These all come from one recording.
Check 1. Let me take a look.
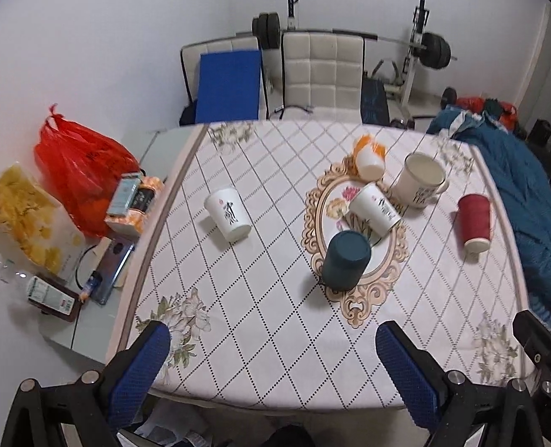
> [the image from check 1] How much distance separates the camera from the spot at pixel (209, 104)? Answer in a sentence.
The spot at pixel (209, 104) lies at roughly 42.0 inches from the camera.
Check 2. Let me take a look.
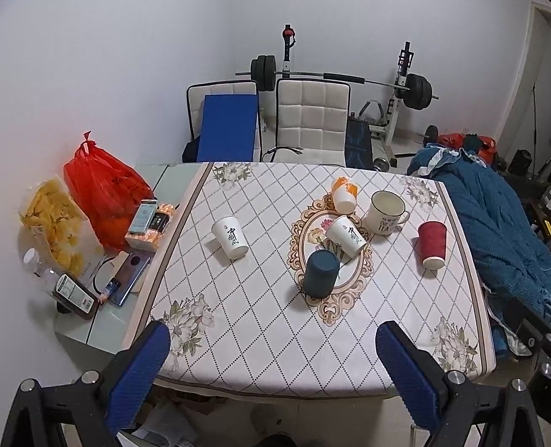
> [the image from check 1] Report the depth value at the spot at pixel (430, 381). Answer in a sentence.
The depth of the spot at pixel (430, 381) is 2.4 inches.
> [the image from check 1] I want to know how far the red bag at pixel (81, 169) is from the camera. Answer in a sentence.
The camera depth at the red bag at pixel (81, 169) is 17.9 inches.
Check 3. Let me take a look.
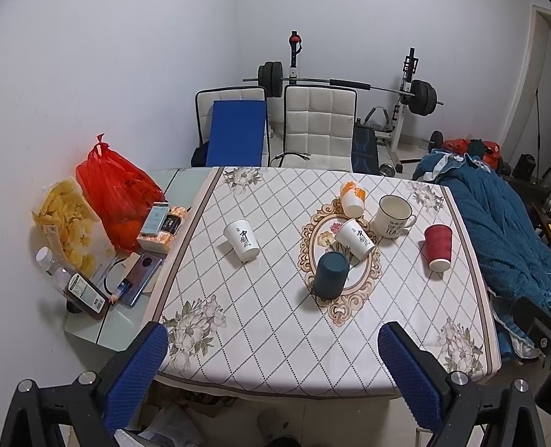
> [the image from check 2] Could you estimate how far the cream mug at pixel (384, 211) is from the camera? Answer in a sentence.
In camera coordinates, the cream mug at pixel (384, 211) has a depth of 23.5 inches.
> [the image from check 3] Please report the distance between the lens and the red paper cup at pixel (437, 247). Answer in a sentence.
Measured from the camera, the red paper cup at pixel (437, 247) is 22.2 inches away.
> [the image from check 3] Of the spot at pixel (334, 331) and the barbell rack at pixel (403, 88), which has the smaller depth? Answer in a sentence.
Of the spot at pixel (334, 331) and the barbell rack at pixel (403, 88), nearest the camera position is the spot at pixel (334, 331).
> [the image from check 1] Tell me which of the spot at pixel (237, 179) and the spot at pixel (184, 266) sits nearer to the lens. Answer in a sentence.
Checking the spot at pixel (237, 179) against the spot at pixel (184, 266), the one with less depth is the spot at pixel (184, 266).
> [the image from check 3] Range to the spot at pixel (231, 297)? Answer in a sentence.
The spot at pixel (231, 297) appears at a camera distance of 22.0 inches.
